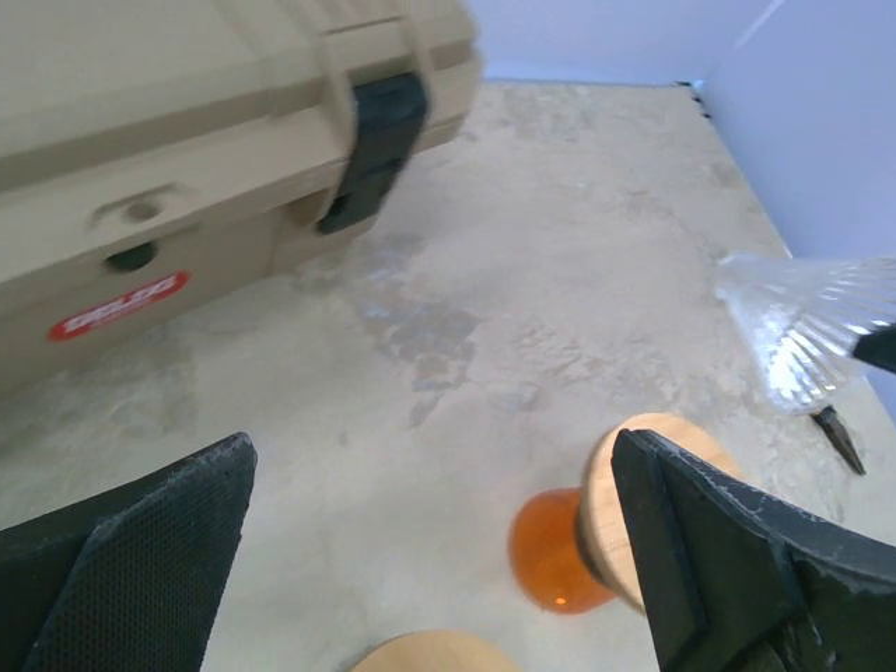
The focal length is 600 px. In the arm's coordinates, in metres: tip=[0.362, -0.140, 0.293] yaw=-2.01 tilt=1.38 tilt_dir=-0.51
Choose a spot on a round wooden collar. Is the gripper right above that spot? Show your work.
Round wooden collar: at (605, 535)
Going straight down, the gripper lands at: (288, 589)
Offset right in the image ~ 0.141 m
Offset up in the image ~ 0.018 m
Image right, in the arm's axes = (cos(yaw), sin(yaw)) = (cos(-2.01), sin(-2.01)) = (-0.425, -0.905)
Image up, in the arm's axes = (-sin(yaw), cos(yaw)) = (0.905, -0.425)
Move = offset right * image right + offset up * image up = 0.141 * (-0.425, -0.905) + 0.018 * (0.905, -0.425) = (-0.044, -0.135) m
New position = tip + move = (0.362, -0.140) + (-0.044, -0.135) = (0.318, -0.275) m
Distance to move = sqrt((-0.044)**2 + (-0.135)**2) = 0.142 m
Lined up (within 0.02 m)? 0.142 >= 0.02, so no
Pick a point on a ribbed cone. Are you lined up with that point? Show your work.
Ribbed cone: at (802, 304)
Going straight down, the gripper lands at: (288, 589)
Offset right in the image ~ 0.229 m
Offset up in the image ~ 0.133 m
Image right, in the arm's axes = (cos(yaw), sin(yaw)) = (cos(-2.01), sin(-2.01)) = (-0.425, -0.905)
Image up, in the arm's axes = (-sin(yaw), cos(yaw)) = (0.905, -0.425)
Move = offset right * image right + offset up * image up = 0.229 * (-0.425, -0.905) + 0.133 * (0.905, -0.425) = (0.023, -0.264) m
New position = tip + move = (0.362, -0.140) + (0.023, -0.264) = (0.385, -0.404) m
Distance to move = sqrt(0.023**2 + (-0.264)**2) = 0.265 m
Lined up (within 0.02 m)? 0.265 >= 0.02, so no
